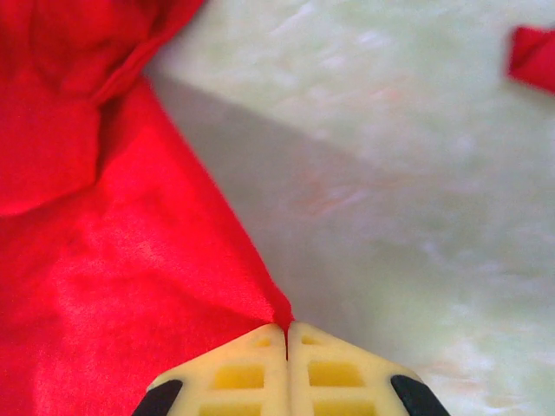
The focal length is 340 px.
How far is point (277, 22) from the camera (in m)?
0.195
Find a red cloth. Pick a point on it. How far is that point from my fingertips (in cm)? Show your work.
Where the fingertips would meet: at (286, 340), depth ≈ 9.3 cm
Red cloth: at (532, 43), depth ≈ 19.0 cm
Ahead = object depth − fingertip depth = 19.0 − 9.3 = 9.7 cm
Right of the fingertips ≈ 14.2 cm
Down from the fingertips ≈ -13.0 cm
Distance = √(ahead² + right² + down²) = √(9.7² + 14.2² + (-13.0)²) = 21.6 cm
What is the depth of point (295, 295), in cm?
17.7
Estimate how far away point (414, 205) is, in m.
0.184
